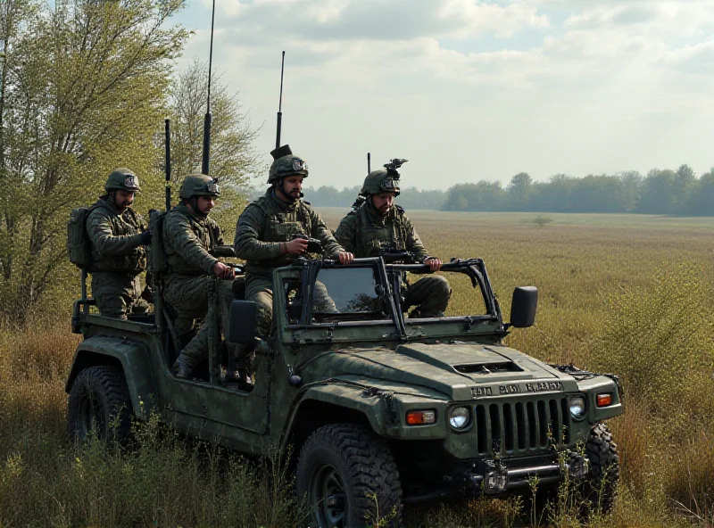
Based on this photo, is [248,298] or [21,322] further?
[21,322]

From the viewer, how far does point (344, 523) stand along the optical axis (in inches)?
205

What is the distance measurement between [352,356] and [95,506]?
5.82ft

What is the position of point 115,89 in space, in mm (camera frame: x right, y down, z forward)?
(-3799, -2746, 14758)

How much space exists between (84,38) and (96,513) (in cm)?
1074

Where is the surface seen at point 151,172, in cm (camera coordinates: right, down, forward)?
(-335, -149, 1525)

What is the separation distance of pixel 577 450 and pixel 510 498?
54 centimetres

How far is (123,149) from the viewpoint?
14.6 meters

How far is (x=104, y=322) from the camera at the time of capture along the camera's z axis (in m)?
8.10

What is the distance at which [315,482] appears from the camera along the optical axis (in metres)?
5.41

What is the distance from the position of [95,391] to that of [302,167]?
8.34 feet

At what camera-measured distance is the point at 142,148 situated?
49.4ft

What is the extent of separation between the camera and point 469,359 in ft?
18.0

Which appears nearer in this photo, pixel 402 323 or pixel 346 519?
pixel 346 519

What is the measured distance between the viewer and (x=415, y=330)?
616 cm

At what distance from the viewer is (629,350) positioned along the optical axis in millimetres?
9766

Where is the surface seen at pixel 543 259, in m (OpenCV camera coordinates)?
(7.73, -0.20, 38.94)

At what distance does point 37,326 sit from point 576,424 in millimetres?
9830

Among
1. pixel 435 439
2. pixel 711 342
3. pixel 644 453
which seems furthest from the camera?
pixel 711 342

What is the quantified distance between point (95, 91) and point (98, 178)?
1413mm

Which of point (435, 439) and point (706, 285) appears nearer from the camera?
point (435, 439)

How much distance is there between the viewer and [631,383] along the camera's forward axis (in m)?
9.63

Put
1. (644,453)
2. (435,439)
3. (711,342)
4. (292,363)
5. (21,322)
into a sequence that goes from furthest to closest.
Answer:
(21,322) → (711,342) → (644,453) → (292,363) → (435,439)
